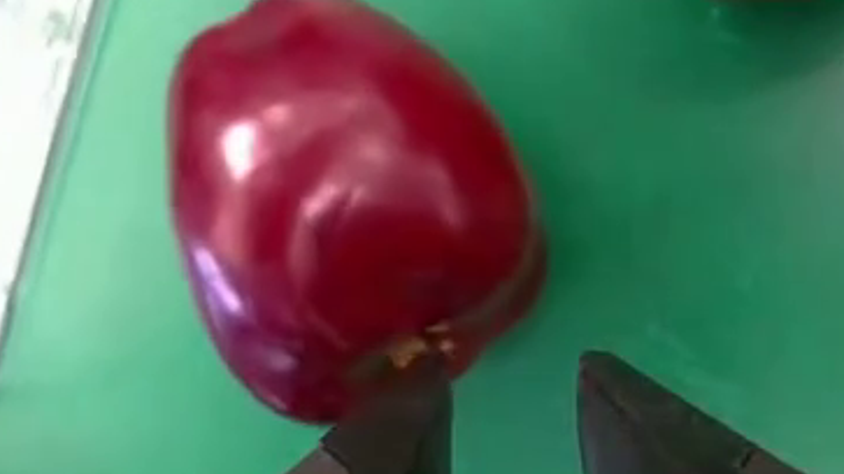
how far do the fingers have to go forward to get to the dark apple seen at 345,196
2.1 centimetres
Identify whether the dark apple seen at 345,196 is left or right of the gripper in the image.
left
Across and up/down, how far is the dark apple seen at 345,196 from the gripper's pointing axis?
left 2.8 centimetres, up 2.4 centimetres
